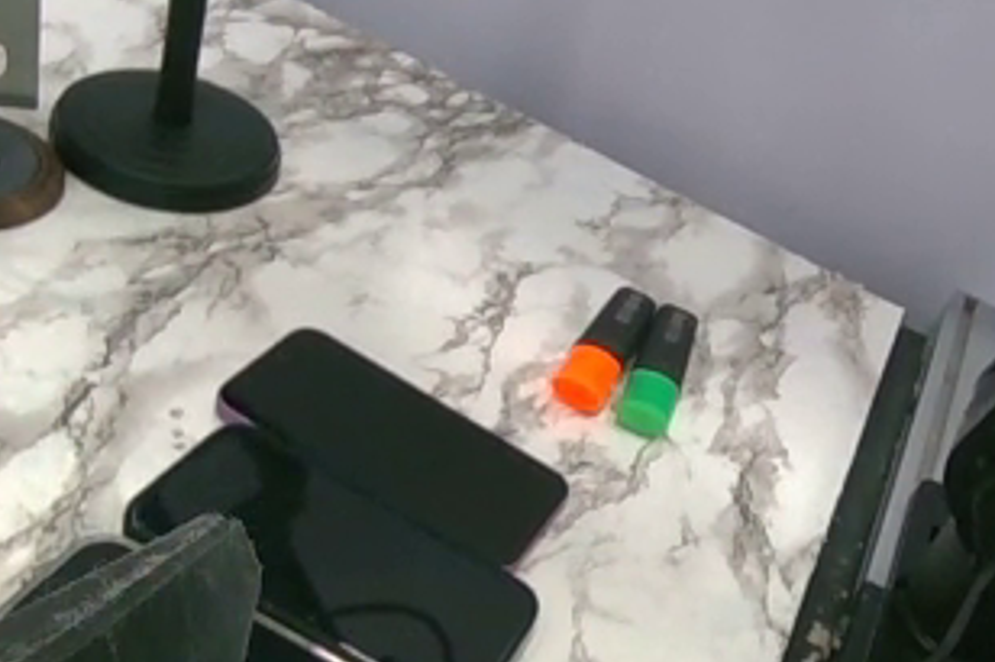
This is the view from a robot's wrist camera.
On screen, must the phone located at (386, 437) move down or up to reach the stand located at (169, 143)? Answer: up
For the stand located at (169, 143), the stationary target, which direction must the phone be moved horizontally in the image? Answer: left
